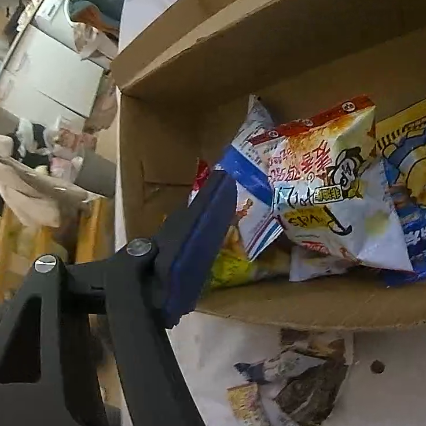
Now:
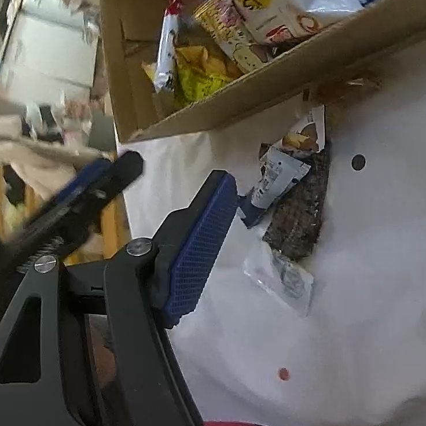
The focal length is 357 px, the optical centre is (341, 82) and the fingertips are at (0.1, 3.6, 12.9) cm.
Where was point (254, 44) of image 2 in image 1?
[287, 241]
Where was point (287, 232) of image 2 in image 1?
[299, 404]
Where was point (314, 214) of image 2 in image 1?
[327, 399]
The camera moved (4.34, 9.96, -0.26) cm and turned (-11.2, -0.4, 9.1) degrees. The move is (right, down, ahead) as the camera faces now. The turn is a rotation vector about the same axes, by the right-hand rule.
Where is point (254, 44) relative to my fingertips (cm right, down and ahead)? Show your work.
Same point in image 1: (287, 241)
Lens distortion: too large to triangulate
Depth ~ 24.6 cm
Right of the camera ~ -6.2 cm
Down from the camera ~ -2.7 cm
Offset = (right, down, depth) - fingertips = (-6.2, -2.7, 24.6) - (0.1, 3.6, 12.9) = (-6.3, -6.3, 11.7) cm
Between the fingers? no
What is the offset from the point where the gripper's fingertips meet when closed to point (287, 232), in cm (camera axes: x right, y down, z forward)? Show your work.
Same point in image 1: (299, 404)
Lens distortion: too large to triangulate
Depth ~ 23.1 cm
Right of the camera ~ -3.8 cm
Down from the camera ~ 10.4 cm
Offset = (right, down, depth) - fingertips = (-3.8, 10.4, 23.1) - (0.1, 3.6, 12.9) = (-3.9, 6.8, 10.2) cm
Between the fingers? no
